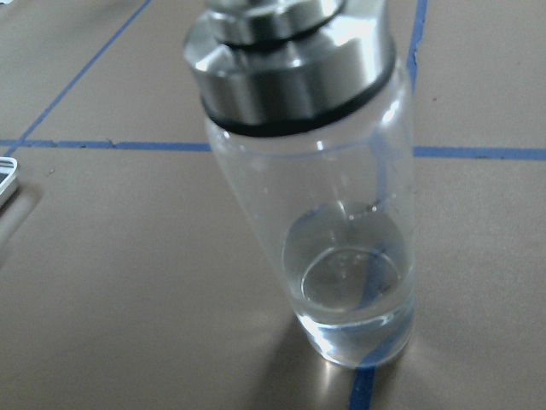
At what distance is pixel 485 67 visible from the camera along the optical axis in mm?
318

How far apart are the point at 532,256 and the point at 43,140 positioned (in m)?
0.445

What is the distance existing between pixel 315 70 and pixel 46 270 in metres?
0.279

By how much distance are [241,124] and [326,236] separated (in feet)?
0.214

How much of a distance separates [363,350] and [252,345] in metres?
0.064

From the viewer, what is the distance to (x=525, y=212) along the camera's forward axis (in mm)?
230

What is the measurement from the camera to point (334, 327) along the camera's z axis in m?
0.175

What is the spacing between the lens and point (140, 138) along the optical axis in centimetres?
37.5

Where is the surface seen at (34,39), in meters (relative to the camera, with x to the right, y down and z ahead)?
(-0.379, -0.259, 0.621)

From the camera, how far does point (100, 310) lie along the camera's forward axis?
0.852 ft

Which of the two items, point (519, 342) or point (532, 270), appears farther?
point (532, 270)

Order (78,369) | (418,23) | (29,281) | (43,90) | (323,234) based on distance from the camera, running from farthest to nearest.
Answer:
(43,90) → (418,23) → (29,281) → (78,369) → (323,234)

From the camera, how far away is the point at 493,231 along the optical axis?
0.745ft

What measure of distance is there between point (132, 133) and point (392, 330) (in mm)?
304

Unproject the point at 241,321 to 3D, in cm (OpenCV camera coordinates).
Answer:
(-1.9, 6.9, 23.0)

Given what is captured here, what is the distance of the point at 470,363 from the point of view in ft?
0.613

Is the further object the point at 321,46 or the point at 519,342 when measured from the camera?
the point at 519,342

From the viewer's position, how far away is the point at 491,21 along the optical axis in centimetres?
35.6

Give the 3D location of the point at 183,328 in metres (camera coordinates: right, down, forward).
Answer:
(-0.054, 0.074, 0.236)

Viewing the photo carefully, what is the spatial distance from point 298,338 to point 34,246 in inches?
9.06

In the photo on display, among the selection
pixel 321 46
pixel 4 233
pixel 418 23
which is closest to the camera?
pixel 321 46

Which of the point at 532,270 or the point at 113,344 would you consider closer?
the point at 532,270

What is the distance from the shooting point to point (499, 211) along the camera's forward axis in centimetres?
23.4
